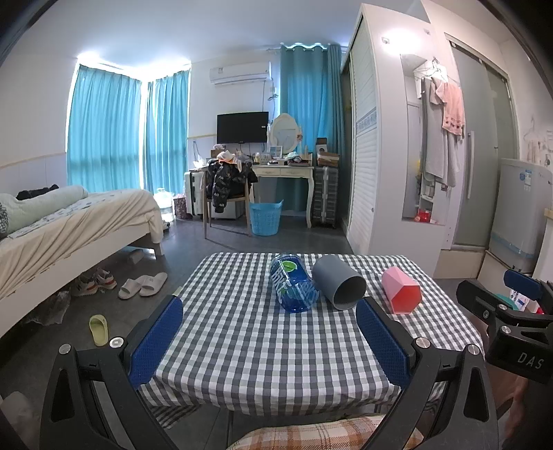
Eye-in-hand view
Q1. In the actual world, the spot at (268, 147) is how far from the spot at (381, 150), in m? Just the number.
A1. 1.80

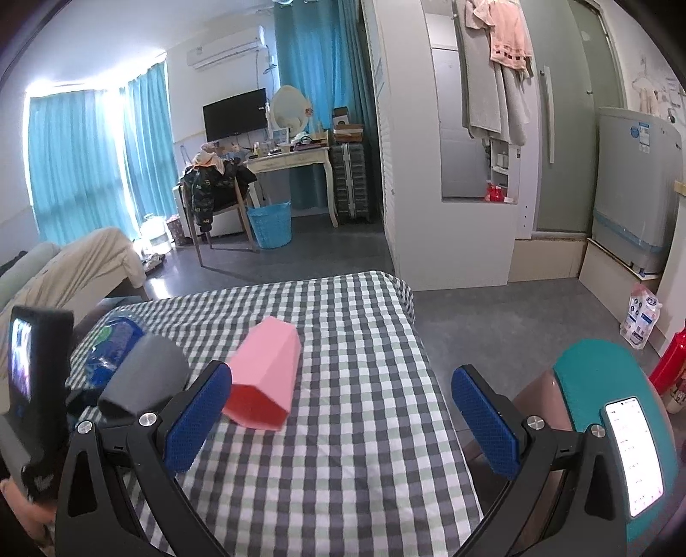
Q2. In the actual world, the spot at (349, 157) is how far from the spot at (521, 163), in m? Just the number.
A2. 1.38

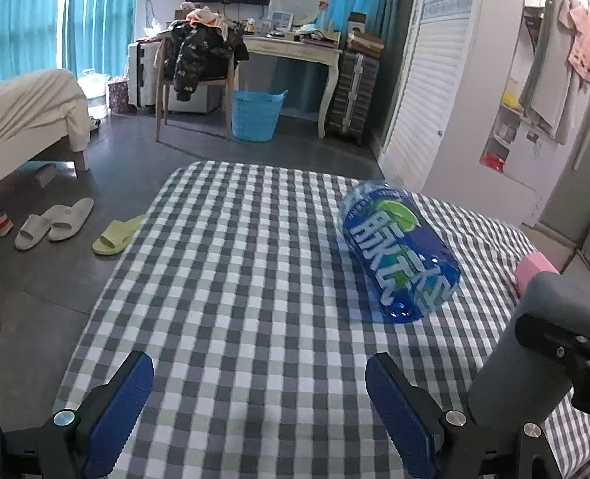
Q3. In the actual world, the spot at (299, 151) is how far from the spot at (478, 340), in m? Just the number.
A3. 1.81

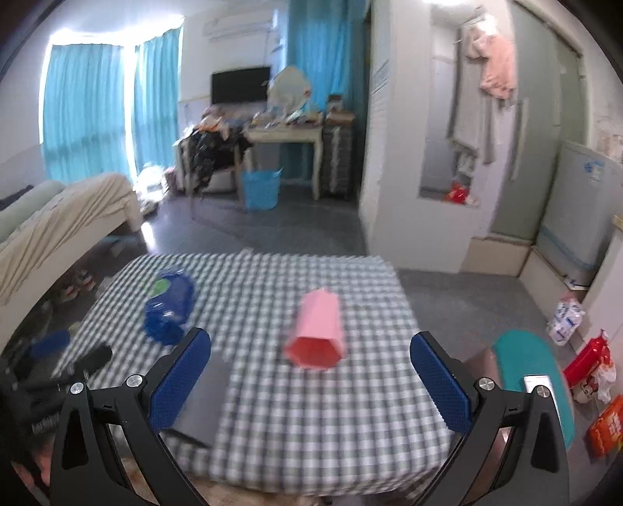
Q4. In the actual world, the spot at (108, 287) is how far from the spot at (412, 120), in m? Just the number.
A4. 1.24

